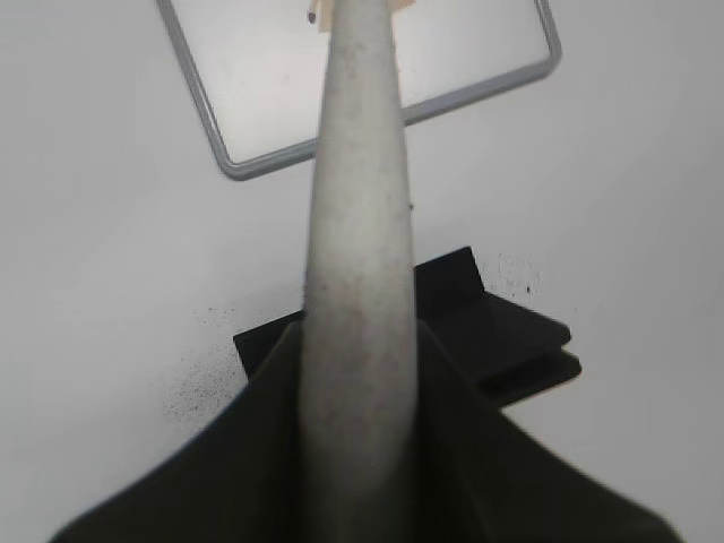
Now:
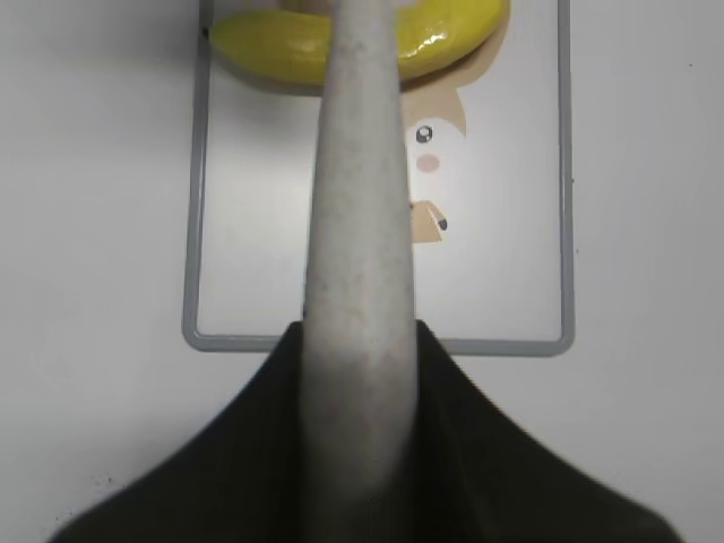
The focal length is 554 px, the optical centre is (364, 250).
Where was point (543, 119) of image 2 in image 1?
out of view
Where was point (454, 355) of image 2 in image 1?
[459, 106]
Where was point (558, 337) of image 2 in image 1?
[546, 55]
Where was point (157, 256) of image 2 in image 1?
[168, 109]
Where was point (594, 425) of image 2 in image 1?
[598, 123]
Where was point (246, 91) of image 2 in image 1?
out of view
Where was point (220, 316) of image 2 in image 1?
[246, 143]
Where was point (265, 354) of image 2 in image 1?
[296, 163]
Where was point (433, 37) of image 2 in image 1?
out of view
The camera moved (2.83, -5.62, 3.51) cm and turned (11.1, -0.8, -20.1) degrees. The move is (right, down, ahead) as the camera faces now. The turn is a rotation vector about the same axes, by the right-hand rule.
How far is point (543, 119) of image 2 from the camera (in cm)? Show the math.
Match in image 1: out of view, so can't triangulate
Depth ~ 33.1 cm
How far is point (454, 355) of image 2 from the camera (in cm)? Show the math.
Match in image 1: (459, 106)
Lens distortion: small
Corrected for the turn = (459, 106) rotated by (-11.1, 0.8, 20.1) degrees = (489, 255)
Parallax in y = 255 - 355 = -100 px
Pixels from centre = 255 - 250 = 5 px
Depth = (focal length * move down - pixels from centre * move ahead) / parallax = (554 * (-5.62) - 5 * 3.51) / (-100) = (-3113.48 - 17.55) / (-100) = -3131.03 / (-100) = 31.3 cm
